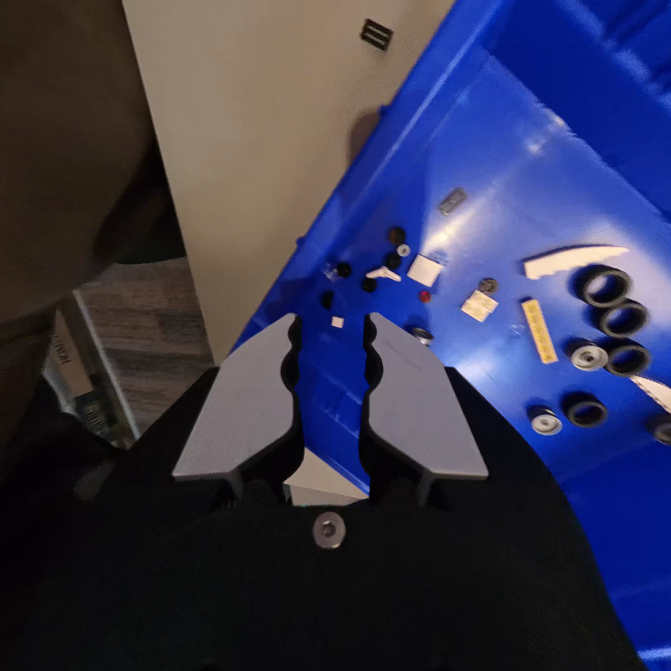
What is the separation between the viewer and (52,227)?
0.609ft

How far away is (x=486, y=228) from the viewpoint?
0.177 meters

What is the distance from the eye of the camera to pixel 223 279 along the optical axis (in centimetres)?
24.4

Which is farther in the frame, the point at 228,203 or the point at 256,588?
the point at 228,203

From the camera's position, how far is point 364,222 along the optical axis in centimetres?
19.0

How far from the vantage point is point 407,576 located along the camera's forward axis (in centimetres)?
4.4

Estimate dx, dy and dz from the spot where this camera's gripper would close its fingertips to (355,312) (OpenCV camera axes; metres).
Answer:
(0.017, -0.009, 0.079)

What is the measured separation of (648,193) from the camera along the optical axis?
148mm

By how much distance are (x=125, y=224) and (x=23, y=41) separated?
11.5 centimetres

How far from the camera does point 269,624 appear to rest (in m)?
0.040

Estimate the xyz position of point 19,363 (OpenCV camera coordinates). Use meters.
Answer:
(-0.237, 0.021, 0.211)

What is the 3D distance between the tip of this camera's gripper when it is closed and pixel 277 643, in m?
0.118

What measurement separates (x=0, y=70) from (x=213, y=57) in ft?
0.353

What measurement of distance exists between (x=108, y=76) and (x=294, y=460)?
10.50 inches

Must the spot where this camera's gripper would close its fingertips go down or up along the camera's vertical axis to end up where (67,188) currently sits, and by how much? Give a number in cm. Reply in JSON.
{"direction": "up", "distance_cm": 8.7}

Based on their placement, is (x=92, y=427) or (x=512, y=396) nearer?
(x=512, y=396)

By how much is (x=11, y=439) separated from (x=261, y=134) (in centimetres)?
31.1

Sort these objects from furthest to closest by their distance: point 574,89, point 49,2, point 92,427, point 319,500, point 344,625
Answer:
1. point 92,427
2. point 319,500
3. point 49,2
4. point 574,89
5. point 344,625

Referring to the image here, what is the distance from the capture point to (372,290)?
20.8cm

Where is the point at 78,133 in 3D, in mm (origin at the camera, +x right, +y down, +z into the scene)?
(-162, -128, 178)

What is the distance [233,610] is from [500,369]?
0.220 meters

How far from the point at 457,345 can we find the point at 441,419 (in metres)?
0.152

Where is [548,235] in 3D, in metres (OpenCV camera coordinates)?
(0.129, -0.061, 0.170)

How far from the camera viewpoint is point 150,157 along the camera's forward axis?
0.231m

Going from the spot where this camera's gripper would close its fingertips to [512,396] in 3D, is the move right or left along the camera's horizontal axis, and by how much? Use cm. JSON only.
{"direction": "right", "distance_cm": 13.8}

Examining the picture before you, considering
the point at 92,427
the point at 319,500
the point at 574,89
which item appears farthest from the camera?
the point at 92,427
